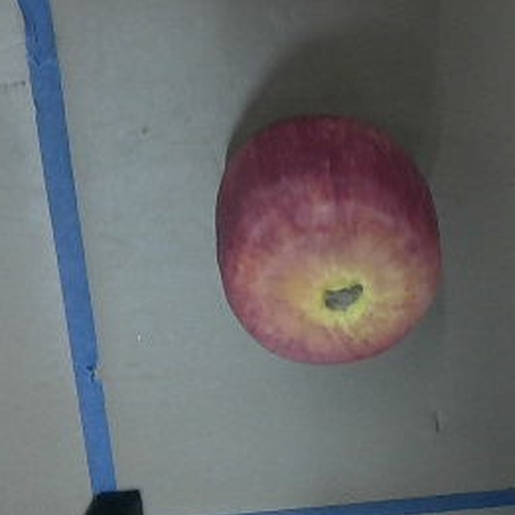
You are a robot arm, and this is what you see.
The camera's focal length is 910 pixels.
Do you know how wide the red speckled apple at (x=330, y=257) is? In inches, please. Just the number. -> 2.6
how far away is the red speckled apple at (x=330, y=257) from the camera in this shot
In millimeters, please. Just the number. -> 255
